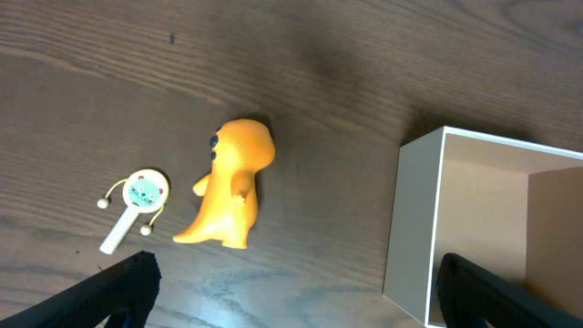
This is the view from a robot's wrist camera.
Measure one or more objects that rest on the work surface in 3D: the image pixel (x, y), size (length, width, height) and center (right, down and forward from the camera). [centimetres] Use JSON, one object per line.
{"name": "orange dinosaur toy", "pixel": [241, 148], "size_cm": [13.7, 7.7, 8.3], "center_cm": [-6.8, 2.0, 31.8]}

